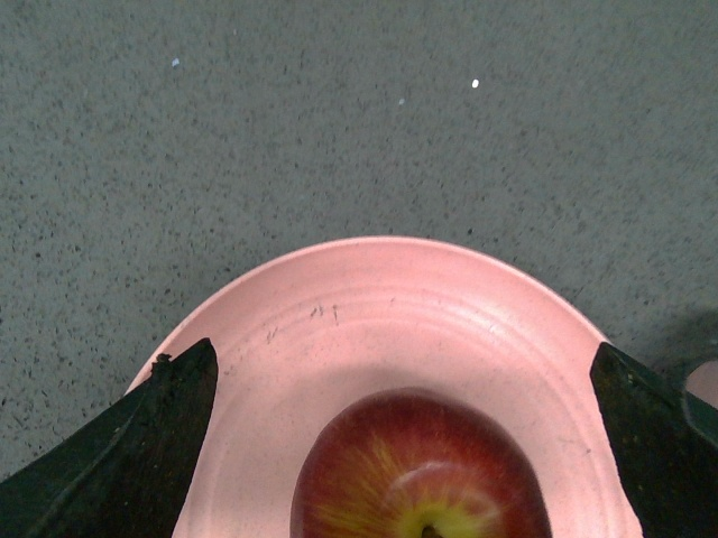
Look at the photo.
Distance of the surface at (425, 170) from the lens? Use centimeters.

Approx. 25.3 centimeters.

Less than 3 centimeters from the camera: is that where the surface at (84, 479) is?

No.

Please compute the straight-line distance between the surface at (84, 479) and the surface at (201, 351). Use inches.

Approx. 1.3 inches.

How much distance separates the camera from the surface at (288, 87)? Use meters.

Approx. 0.269 meters.

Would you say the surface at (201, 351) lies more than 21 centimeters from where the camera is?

No.

